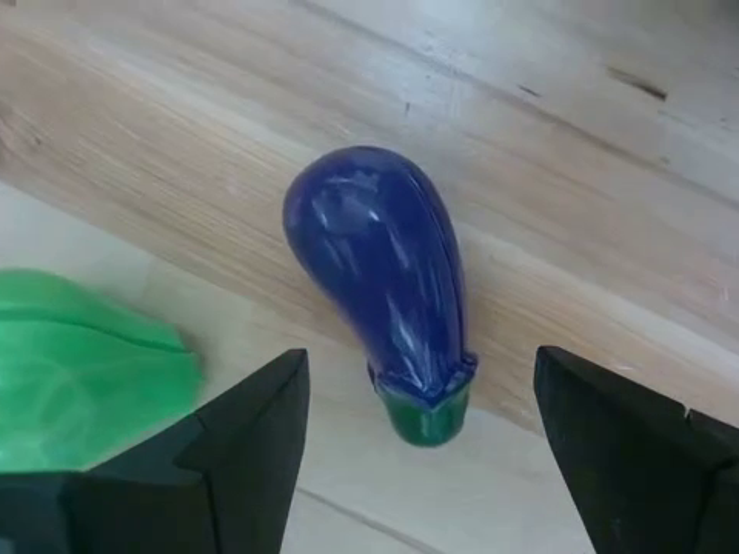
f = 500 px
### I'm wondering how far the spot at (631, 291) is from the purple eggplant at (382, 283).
I'd say 2.8 inches.

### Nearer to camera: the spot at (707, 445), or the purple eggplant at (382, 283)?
That's the spot at (707, 445).

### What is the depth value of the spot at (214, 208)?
About 5.3 inches.

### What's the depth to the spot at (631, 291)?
It's 5.2 inches away.

